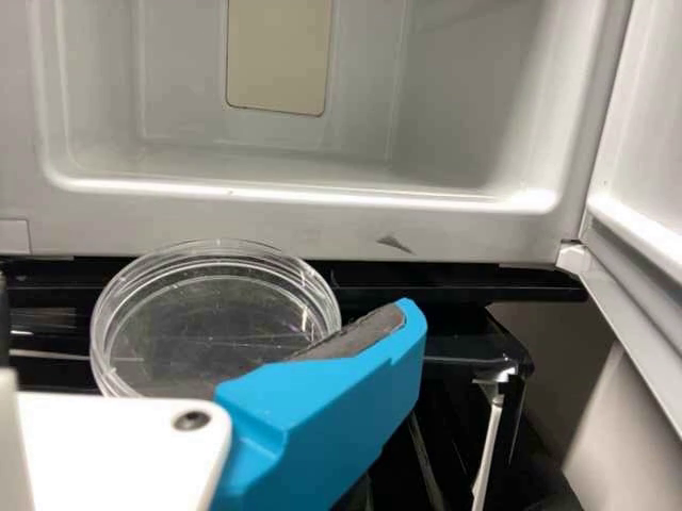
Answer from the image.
Operator: What depth does the camera see the dish at (214,320) at?
Robot: 21.6 centimetres
Operator: From the camera, how far is pixel (104,202)?
Robot: 22.0 centimetres
Operator: Let me check the distance from the dish at (214,320) to pixel (607,71).
Robot: 24.0 centimetres
Operator: If you measured from the camera, would pixel (69,195) or pixel (635,292) be closer?
Robot: pixel (635,292)
Operator: What's the z-distance of pixel (655,450) from the camera?
Robot: 26.1 centimetres
Operator: depth of pixel (602,417)
Robot: 31.1 centimetres
